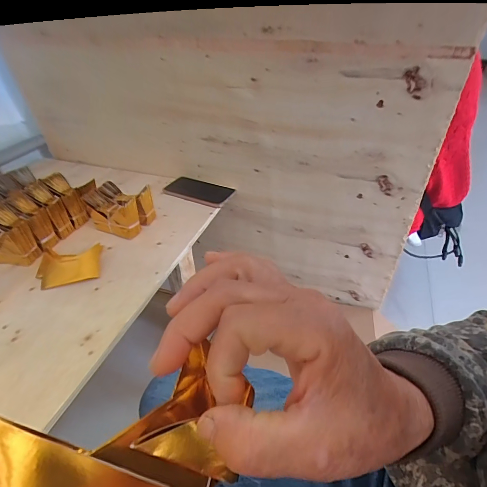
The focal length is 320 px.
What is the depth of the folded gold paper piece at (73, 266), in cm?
56.6
